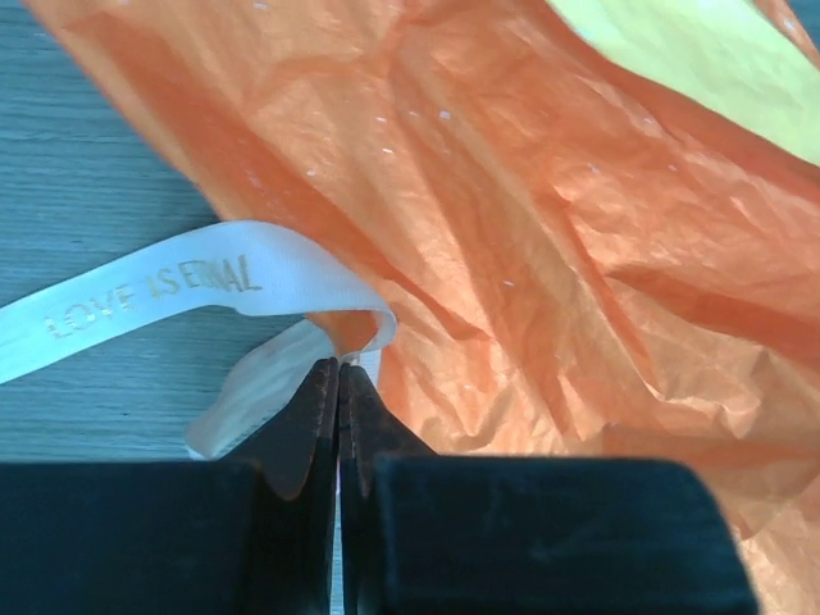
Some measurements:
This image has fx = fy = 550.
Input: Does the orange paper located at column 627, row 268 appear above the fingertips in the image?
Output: Yes.
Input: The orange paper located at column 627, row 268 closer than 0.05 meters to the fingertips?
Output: No.
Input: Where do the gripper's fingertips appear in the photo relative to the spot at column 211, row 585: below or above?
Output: Above.
